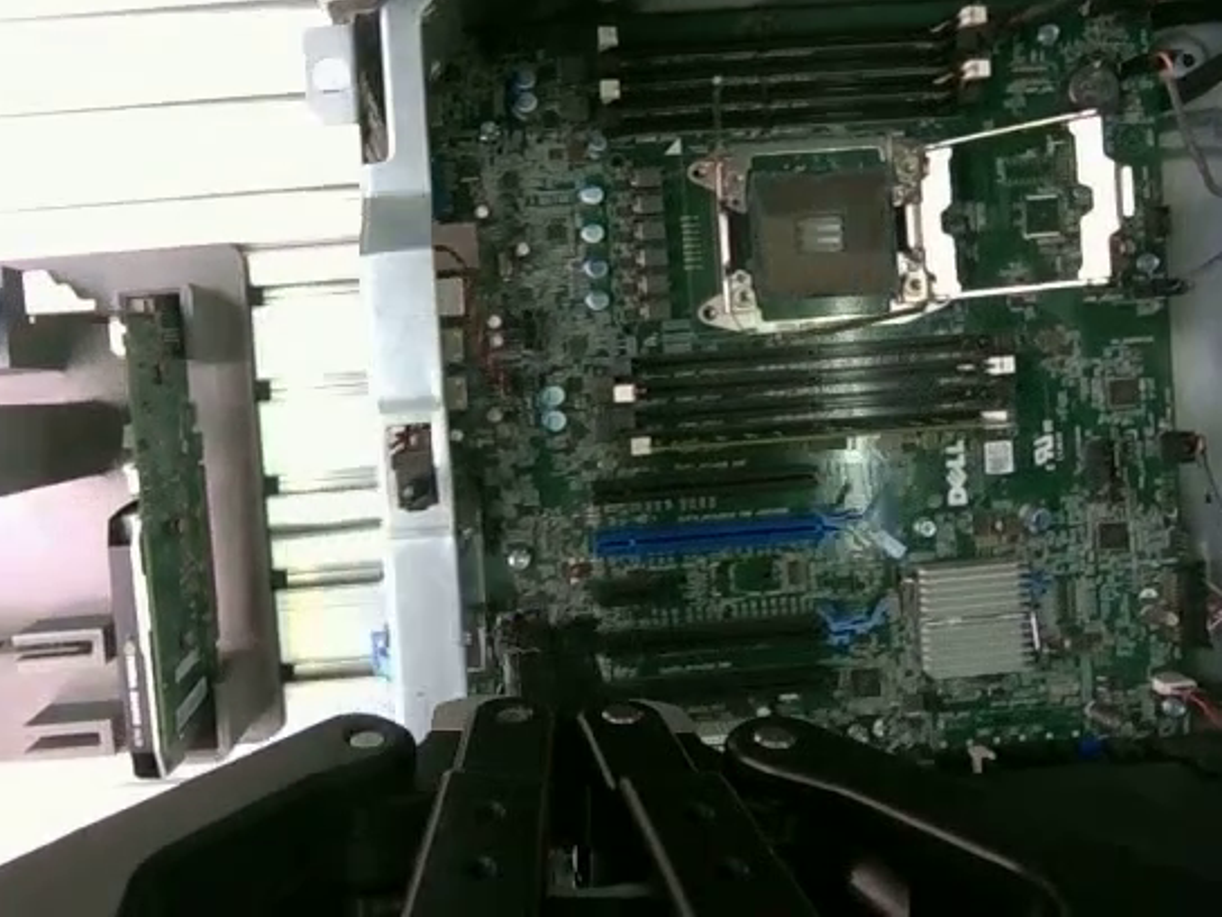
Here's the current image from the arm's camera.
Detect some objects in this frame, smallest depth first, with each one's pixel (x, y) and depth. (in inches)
- green circuit board card: [165, 596]; 11.8 in
- blue plastic part: [632, 542]; 13.6 in
- blue plastic part: [843, 630]; 13.7 in
- green computer motherboard: [816, 365]; 13.8 in

